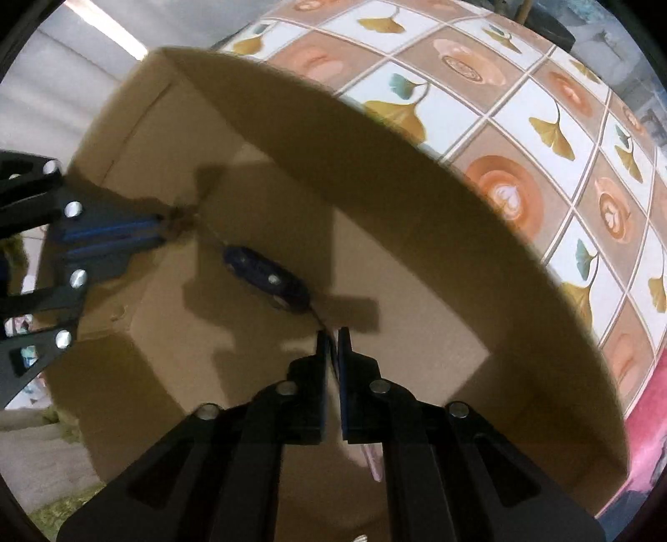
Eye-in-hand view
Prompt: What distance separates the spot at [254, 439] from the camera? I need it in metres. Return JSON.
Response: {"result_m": 0.055}

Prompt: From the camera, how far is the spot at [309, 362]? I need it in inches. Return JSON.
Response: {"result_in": 3.7}

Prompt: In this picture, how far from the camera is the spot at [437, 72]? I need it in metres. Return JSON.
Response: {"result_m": 0.128}

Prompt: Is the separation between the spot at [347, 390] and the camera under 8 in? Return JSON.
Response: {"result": true}

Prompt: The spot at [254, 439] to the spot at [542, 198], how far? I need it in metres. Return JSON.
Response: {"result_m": 0.192}

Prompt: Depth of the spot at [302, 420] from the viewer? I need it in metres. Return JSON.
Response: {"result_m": 0.067}

